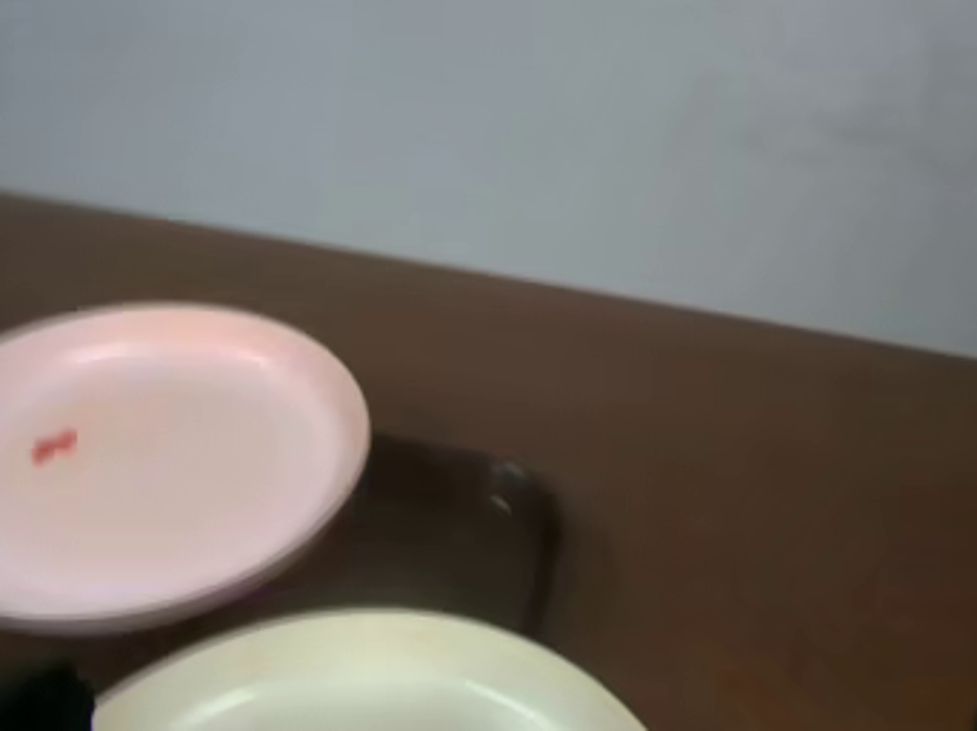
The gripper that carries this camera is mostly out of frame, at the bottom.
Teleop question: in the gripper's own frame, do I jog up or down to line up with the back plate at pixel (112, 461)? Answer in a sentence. Move the gripper down.
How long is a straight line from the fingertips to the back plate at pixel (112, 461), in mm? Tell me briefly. approx 341 millimetres
